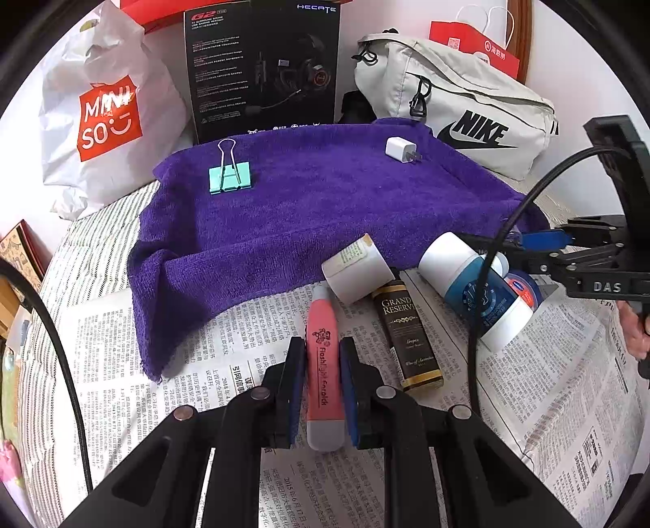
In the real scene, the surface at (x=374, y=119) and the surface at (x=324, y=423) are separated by 48.0 centimeters, point to point.
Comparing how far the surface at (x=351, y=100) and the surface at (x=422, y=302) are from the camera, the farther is the surface at (x=351, y=100).
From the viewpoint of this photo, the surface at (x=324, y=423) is 9.5 centimeters away.
